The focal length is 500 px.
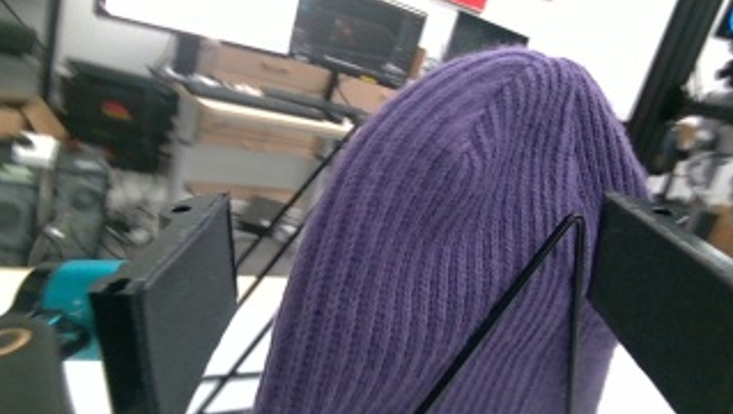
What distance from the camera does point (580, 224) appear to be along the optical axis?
6.88 inches

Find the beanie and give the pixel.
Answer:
[453,270]

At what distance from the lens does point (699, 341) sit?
0.246 feet

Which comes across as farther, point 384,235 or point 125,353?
point 384,235

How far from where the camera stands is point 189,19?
1562 mm

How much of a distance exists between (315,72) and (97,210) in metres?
1.45

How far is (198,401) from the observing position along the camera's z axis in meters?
0.29

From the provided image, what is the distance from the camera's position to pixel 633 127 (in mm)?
1403

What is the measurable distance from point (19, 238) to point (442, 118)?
1.45 m

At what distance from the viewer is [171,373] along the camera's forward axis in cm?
7.5

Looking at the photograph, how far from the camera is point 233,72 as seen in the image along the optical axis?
249.3 cm

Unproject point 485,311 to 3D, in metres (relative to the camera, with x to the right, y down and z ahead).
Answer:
(0.040, 0.035, 0.167)

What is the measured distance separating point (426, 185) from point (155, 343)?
3.93 inches

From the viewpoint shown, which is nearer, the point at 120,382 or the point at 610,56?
the point at 120,382

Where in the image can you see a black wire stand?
[495,313]

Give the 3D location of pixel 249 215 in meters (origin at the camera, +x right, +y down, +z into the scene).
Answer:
(-0.575, 0.039, 2.450)

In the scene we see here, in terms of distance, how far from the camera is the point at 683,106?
1334mm

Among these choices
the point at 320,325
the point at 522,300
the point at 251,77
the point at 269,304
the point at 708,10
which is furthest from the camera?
the point at 251,77

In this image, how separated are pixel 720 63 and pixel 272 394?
1513 millimetres
